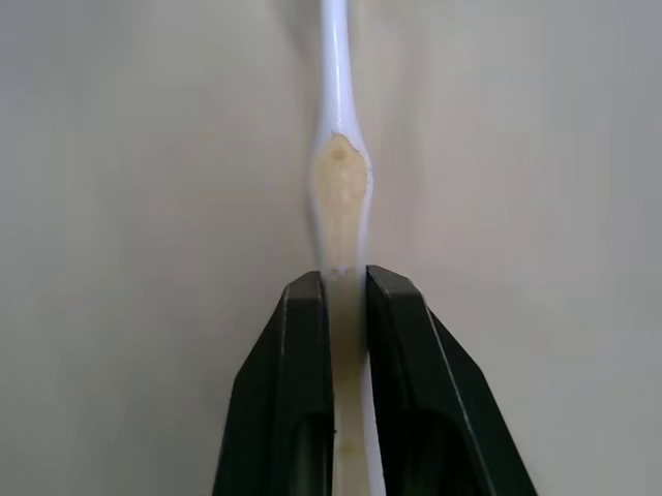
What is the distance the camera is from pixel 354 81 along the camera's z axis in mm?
102

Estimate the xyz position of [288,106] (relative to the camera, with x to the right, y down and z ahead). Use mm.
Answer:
(-11, -39, 114)

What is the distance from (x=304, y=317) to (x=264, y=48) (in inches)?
3.36

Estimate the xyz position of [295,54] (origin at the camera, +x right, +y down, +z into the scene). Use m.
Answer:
(-0.008, -0.054, 0.113)

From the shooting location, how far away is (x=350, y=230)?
0.311 ft

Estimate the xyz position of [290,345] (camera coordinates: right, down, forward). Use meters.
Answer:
(-0.006, 0.016, 0.065)

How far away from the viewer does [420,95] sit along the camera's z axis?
0.113 meters

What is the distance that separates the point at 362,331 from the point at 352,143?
0.044m

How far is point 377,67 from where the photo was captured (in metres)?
0.111

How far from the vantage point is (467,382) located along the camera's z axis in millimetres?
61

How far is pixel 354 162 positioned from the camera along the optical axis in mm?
97

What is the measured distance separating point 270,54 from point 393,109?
1.53 inches

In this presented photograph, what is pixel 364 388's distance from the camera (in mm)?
88

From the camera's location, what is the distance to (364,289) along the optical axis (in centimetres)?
8.3

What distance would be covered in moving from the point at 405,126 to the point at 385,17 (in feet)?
0.100

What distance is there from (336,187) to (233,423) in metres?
0.056

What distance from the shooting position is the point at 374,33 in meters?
0.110
